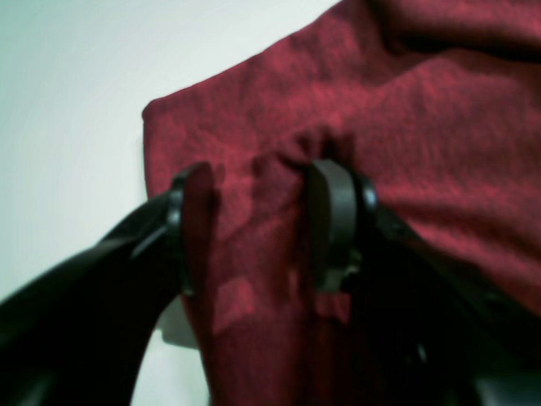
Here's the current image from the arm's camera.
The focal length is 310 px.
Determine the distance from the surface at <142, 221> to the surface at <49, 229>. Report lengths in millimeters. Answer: around 96 mm
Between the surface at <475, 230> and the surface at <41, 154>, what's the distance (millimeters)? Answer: around 194 mm
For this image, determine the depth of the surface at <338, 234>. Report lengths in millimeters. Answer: around 81 mm
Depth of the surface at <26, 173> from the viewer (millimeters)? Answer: around 154 mm
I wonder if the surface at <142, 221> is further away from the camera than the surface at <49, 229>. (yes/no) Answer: no
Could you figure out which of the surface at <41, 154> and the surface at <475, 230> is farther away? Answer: the surface at <41, 154>
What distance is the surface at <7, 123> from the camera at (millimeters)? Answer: around 161 mm
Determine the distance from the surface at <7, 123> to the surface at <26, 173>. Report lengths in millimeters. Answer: around 32 mm
